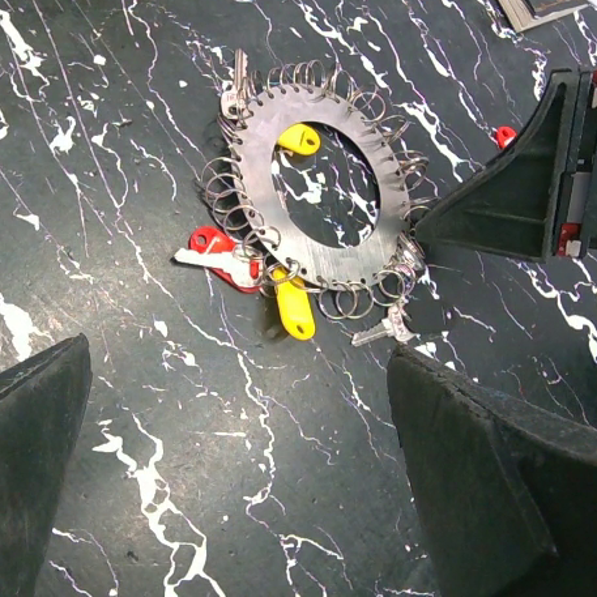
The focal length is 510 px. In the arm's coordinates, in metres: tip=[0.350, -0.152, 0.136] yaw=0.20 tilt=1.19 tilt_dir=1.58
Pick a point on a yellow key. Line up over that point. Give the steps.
Yellow key: pixel (293, 307)
Going straight down, the gripper lands at: (131, 384)
Gap right in the picture ≈ 0.084 m
Gap up in the picture ≈ 0.044 m
Picture right, in the arm's axes = (cos(yaw), sin(yaw)) = (cos(0.20), sin(0.20)) = (0.980, 0.199)
Picture up, in the arm's axes = (-sin(yaw), cos(yaw)) = (-0.199, 0.980)
Move = gap right · picture right + gap up · picture up = 0.084 · (0.980, 0.199) + 0.044 · (-0.199, 0.980) = (0.074, 0.060) m
New position = tip + move = (0.350, -0.152) + (0.074, 0.060) = (0.424, -0.092) m
Distance to move = √(0.074² + 0.060²) = 0.095 m
Lined up already (within 0.02 m)? 0.095 ≥ 0.02, so no
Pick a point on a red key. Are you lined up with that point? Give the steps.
Red key: pixel (208, 247)
Going straight down, the gripper lands at: (131, 384)
Gap right in the picture ≈ 0.037 m
Gap up in the picture ≈ 0.076 m
Picture right, in the arm's axes = (cos(yaw), sin(yaw)) = (cos(0.20), sin(0.20)) = (0.980, 0.199)
Picture up, in the arm's axes = (-sin(yaw), cos(yaw)) = (-0.199, 0.980)
Move = gap right · picture right + gap up · picture up = 0.037 · (0.980, 0.199) + 0.076 · (-0.199, 0.980) = (0.021, 0.082) m
New position = tip + move = (0.350, -0.152) + (0.021, 0.082) = (0.371, -0.070) m
Distance to move = √(0.021² + 0.082²) = 0.085 m
Lined up (within 0.02 m)? 0.085 ≥ 0.02, so no
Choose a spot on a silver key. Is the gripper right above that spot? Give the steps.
Silver key: pixel (384, 325)
Going straight down, the gripper lands at: (131, 384)
Gap right in the picture ≈ 0.159 m
Gap up in the picture ≈ 0.043 m
Picture right, in the arm's axes = (cos(yaw), sin(yaw)) = (cos(0.20), sin(0.20)) = (0.980, 0.199)
Picture up, in the arm's axes = (-sin(yaw), cos(yaw)) = (-0.199, 0.980)
Move = gap right · picture right + gap up · picture up = 0.159 · (0.980, 0.199) + 0.043 · (-0.199, 0.980) = (0.147, 0.074) m
New position = tip + move = (0.350, -0.152) + (0.147, 0.074) = (0.497, -0.078) m
Distance to move = √(0.147² + 0.074²) = 0.165 m
Lined up (within 0.02 m)? 0.165 ≥ 0.02, so no
